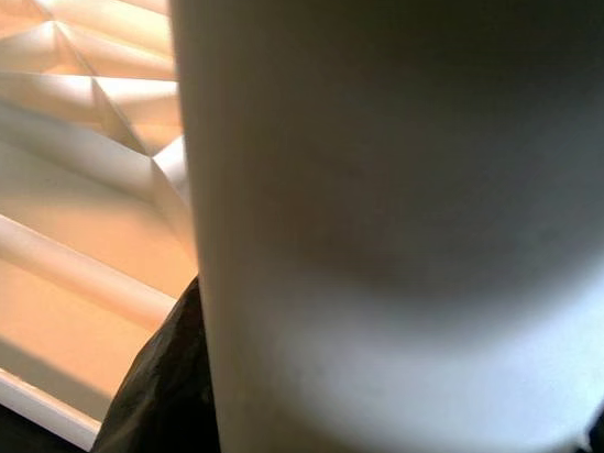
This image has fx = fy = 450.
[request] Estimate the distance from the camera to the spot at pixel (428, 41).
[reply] 4 centimeters
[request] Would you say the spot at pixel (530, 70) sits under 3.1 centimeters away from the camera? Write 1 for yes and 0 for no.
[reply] 0
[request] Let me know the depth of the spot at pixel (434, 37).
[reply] 4 centimeters
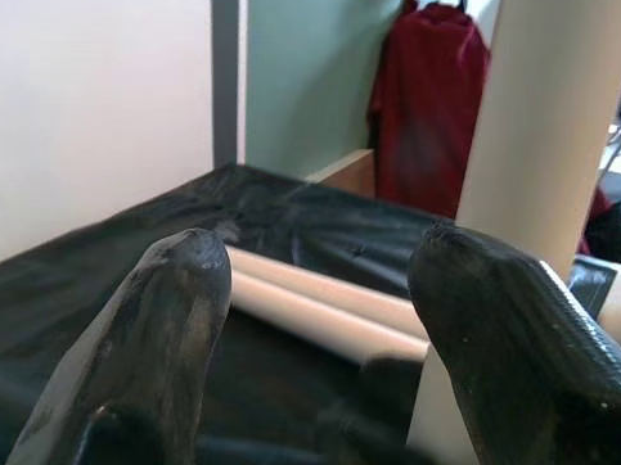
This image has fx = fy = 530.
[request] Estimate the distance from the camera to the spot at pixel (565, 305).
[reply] 7 centimeters
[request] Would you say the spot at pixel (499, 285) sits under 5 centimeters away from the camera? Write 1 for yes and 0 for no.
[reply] 0
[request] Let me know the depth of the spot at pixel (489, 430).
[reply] 7 centimeters
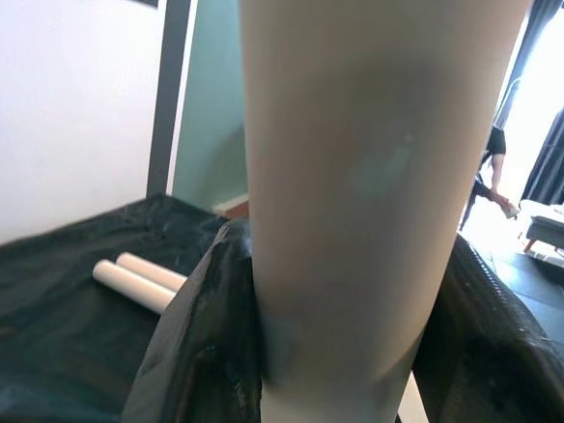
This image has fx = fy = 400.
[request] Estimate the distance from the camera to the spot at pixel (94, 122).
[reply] 70 centimeters
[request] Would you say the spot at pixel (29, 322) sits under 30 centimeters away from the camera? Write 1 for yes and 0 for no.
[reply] 0
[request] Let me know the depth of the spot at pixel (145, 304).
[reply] 52 centimeters
